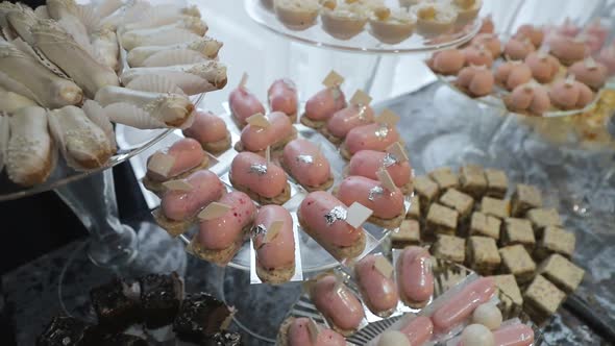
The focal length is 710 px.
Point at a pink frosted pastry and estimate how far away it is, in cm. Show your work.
Position in the image: (274, 244)
Opposite edges: (271, 205), (276, 282)
Span in pixels = √((276 − 271)² + (282 − 205)²) = 77 px
Physical span ≈ 5.8 cm
Distance = focal length × physical span / span in pixels = 710 × 5.8 / 77 = 53.5 cm
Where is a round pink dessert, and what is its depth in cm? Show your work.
Position in the image: (371, 196)
Opposite edges: (340, 184), (402, 208)
Span in pixels = √((402 − 340)² + (208 − 184)²) = 66 px
Physical span ≈ 5.4 cm
Distance = focal length × physical span / span in pixels = 710 × 5.4 / 66 = 58.1 cm
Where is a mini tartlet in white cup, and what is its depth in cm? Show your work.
Position in the image: (392, 25)
Opposite edges: (370, 25), (415, 25)
Span in pixels = 415 − 370 = 45 px
Physical span ≈ 4.6 cm
Distance = focal length × physical span / span in pixels = 710 × 4.6 / 45 = 72.6 cm
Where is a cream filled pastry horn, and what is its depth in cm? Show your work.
Position in the image: (29, 147)
Opposite edges: (28, 186), (30, 106)
Span in pixels = √((30 − 28)² + (186 − 106)²) = 80 px
Physical span ≈ 5.2 cm
Distance = focal length × physical span / span in pixels = 710 × 5.2 / 80 = 46.1 cm
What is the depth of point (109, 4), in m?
0.600
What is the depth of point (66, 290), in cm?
66.8
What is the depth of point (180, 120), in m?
0.499
